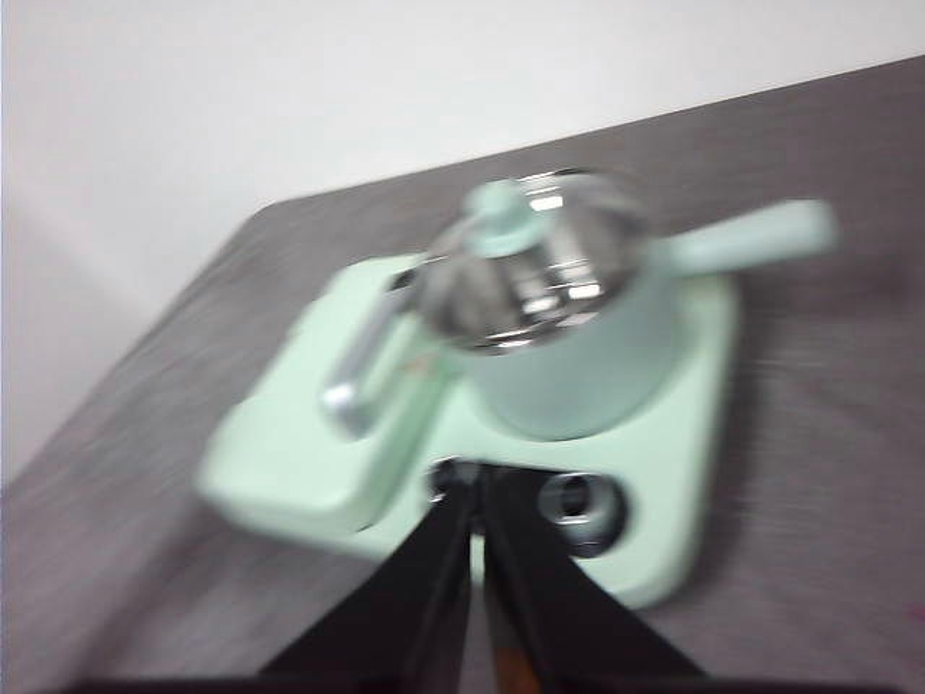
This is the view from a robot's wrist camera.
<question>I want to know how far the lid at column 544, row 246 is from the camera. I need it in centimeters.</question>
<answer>I'd estimate 37.9 centimeters.</answer>
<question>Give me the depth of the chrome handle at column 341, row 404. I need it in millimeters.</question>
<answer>That's 414 millimeters.</answer>
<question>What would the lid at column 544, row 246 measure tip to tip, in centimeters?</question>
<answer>It's 14.6 centimeters long.</answer>
